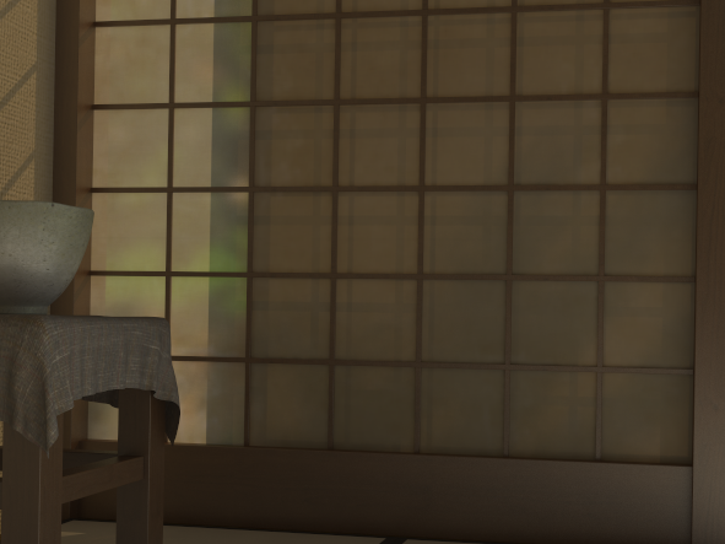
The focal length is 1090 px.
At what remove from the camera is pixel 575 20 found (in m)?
3.01

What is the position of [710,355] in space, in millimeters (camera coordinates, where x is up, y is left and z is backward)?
(-217, -910, -2781)

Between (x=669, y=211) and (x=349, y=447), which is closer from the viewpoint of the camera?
(x=669, y=211)

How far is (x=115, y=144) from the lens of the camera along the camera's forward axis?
11.0 ft

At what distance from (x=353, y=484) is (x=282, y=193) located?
0.87 metres

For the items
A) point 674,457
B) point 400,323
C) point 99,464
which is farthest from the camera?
point 400,323

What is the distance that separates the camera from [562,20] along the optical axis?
302 cm

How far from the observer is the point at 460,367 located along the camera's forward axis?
9.97 feet

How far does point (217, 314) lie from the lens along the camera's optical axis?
3245mm

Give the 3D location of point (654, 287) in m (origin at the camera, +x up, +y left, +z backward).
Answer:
(-0.04, -0.80, -2.92)

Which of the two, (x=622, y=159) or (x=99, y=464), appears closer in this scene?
(x=99, y=464)

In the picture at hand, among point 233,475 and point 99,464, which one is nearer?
point 99,464

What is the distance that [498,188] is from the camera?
304cm

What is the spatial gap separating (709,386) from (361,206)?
109 centimetres

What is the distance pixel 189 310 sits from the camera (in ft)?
10.7

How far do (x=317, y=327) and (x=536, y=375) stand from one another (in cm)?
65

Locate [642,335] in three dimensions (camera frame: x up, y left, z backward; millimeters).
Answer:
(-174, -763, -2920)

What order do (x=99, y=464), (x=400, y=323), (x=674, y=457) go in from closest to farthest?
(x=99, y=464), (x=674, y=457), (x=400, y=323)

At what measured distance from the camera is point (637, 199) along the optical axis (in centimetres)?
294

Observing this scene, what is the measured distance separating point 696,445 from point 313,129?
54.9 inches

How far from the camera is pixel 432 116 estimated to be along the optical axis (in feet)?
10.2

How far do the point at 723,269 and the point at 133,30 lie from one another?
187 cm

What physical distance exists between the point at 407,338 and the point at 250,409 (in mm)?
515
